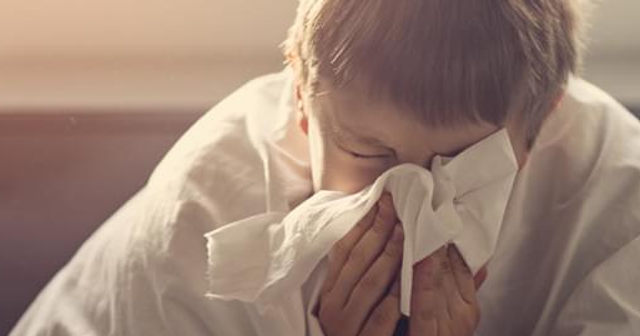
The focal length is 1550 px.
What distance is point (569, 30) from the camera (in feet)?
3.56

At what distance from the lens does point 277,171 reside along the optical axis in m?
1.13

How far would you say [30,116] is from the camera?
5.33 ft

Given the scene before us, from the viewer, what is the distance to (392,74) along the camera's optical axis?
101 cm

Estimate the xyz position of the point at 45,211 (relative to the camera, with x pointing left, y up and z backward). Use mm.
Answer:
(299, -47, -1670)

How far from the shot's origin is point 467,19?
1.02m

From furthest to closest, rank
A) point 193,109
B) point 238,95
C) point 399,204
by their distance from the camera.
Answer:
point 193,109
point 238,95
point 399,204

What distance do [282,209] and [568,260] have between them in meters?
0.21

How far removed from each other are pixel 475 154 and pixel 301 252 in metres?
0.13

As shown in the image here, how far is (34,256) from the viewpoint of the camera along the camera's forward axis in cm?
167

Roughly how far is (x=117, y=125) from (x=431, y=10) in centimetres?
69

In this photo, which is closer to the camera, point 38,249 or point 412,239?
point 412,239

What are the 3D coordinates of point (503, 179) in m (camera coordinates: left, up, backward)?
(-0.12, -0.01, -1.03)

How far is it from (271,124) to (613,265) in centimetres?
28

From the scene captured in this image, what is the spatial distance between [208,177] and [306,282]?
0.11m

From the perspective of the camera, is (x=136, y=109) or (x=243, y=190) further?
(x=136, y=109)

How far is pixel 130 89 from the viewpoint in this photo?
5.70 feet

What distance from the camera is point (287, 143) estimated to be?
3.80ft

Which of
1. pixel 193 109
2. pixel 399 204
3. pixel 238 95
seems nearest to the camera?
pixel 399 204

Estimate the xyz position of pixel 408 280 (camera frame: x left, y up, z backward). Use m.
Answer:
(-0.06, -0.07, -1.00)

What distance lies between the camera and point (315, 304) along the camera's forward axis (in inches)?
42.8

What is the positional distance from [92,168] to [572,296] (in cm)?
70
